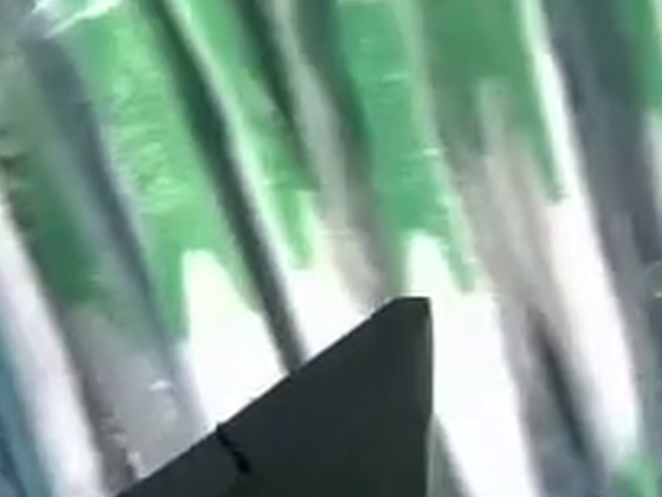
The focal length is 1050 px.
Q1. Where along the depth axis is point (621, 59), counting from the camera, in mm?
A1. 160 mm.

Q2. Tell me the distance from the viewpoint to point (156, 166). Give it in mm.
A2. 156 mm.

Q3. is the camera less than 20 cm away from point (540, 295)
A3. Yes.

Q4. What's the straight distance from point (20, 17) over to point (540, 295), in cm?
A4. 8.5 cm.

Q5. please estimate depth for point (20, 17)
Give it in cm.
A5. 15.1 cm.

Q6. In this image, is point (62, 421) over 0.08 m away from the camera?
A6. Yes.

